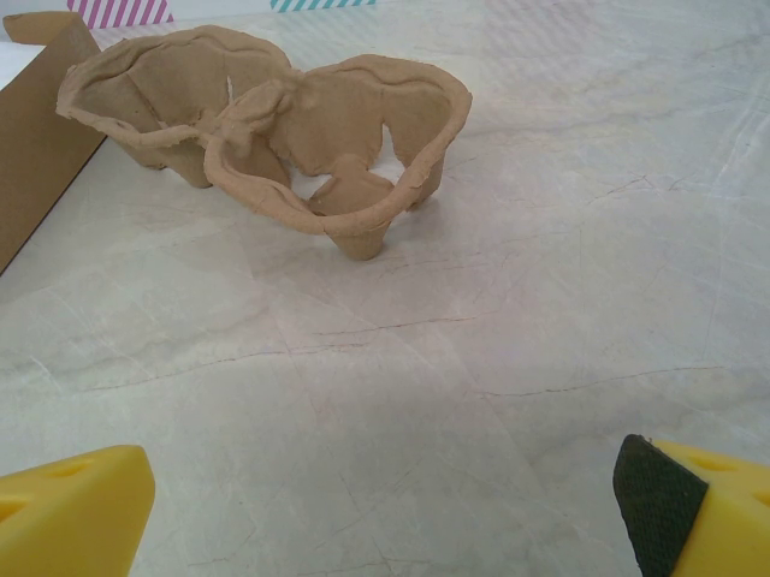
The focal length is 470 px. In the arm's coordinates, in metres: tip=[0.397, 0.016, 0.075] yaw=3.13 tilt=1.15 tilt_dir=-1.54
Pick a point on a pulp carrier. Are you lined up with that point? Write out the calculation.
Pulp carrier: pixel (289, 132)
Spot straight below the gripper: (406, 541)
Gap right in the picture ≈ -0.051 m
Gap up in the picture ≈ 0.181 m
Picture right, in the arm's axes = (cos(yaw), sin(yaw)) = (cos(3.13), sin(3.13)) = (-1.000, 0.012)
Picture up, in the arm's axes = (-sin(yaw), cos(yaw)) = (-0.012, -1.000)
Move = gap right × picture right + gap up × picture up = -0.051 × (-1.000, 0.012) + 0.181 × (-0.012, -1.000) = (0.049, -0.182) m
New position = tip + move = (0.397, 0.016) + (0.049, -0.182) = (0.446, -0.166) m
Length of the move = √(0.049² + (-0.182)²) = 0.188 m
Lined up (within 0.02 m)? 0.188 ≥ 0.02, so no
